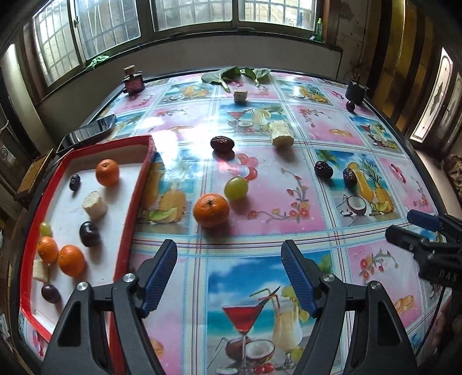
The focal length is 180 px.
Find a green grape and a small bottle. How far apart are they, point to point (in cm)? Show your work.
Green grape: pixel (236, 188), depth ≈ 17.8 cm
Small bottle: pixel (133, 82), depth ≈ 38.0 cm
Offset across the image ≈ 42.1 cm
Depth offset = 38.0 - 17.8 = 20.2 cm
Total distance = √(offset across the image² + depth offset²) = √(42.1² + 20.2²) = 46.7 cm
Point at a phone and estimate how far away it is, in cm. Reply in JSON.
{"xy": [95, 130], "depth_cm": 28.8}
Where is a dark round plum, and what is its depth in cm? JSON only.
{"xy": [323, 170], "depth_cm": 19.7}
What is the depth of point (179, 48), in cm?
81.1
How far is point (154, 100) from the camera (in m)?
0.357
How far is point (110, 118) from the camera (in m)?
0.309
